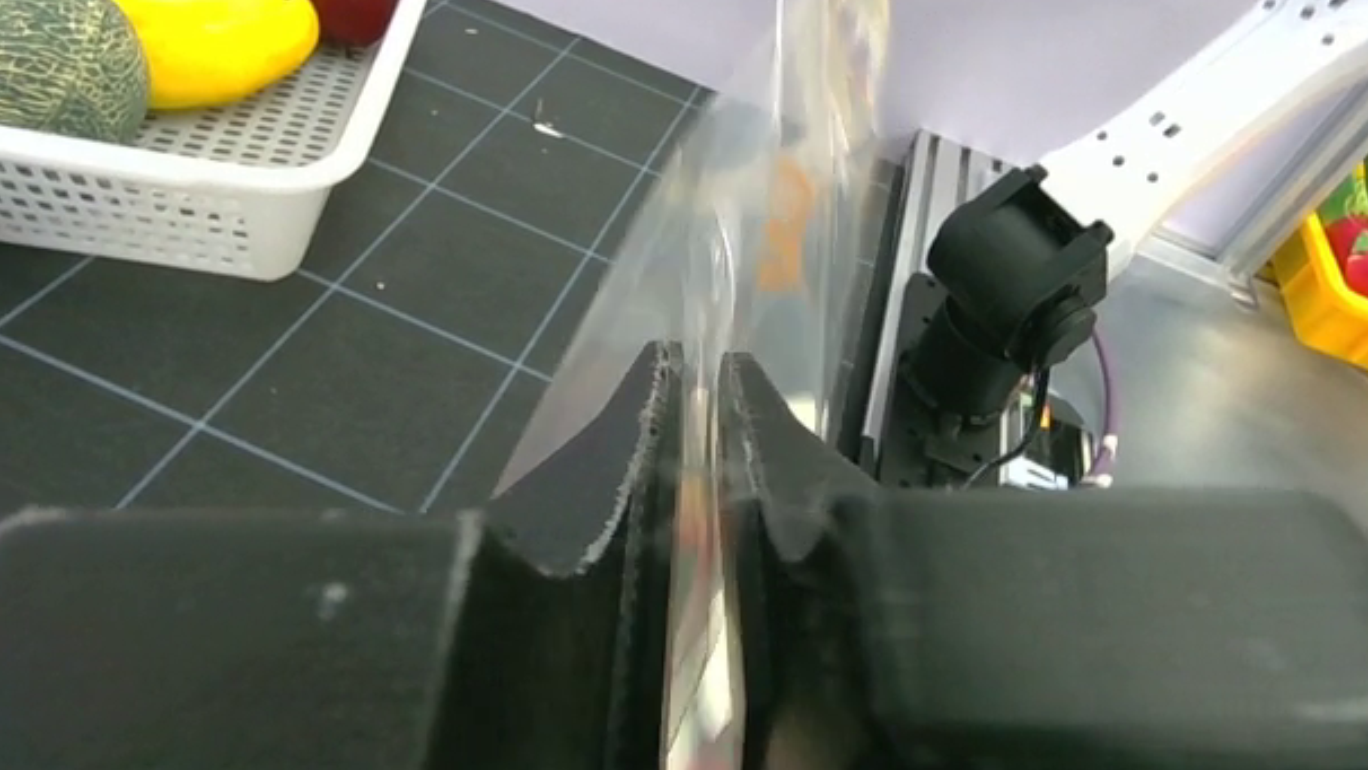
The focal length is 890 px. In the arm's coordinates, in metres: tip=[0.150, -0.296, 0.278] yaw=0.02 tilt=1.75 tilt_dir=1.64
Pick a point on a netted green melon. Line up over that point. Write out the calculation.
Netted green melon: at (71, 73)
Going straight down, the gripper lands: below the picture
Offset right in the picture ≈ -0.254 m
Offset up in the picture ≈ 0.255 m
Picture right, in the arm's axes = (cos(yaw), sin(yaw)) = (cos(0.02), sin(0.02)) = (1.000, 0.020)
Picture up, in the arm's axes = (-sin(yaw), cos(yaw)) = (-0.020, 1.000)
Move = offset right · picture right + offset up · picture up = -0.254 · (1.000, 0.020) + 0.255 · (-0.020, 1.000) = (-0.259, 0.250) m
Goal = tip + move = (0.150, -0.296) + (-0.259, 0.250) = (-0.109, -0.046) m
Distance to move = √((-0.259)² + 0.250²) = 0.360 m
Lined up before the move (within 0.02 m)? 0.360 ≥ 0.02, so no
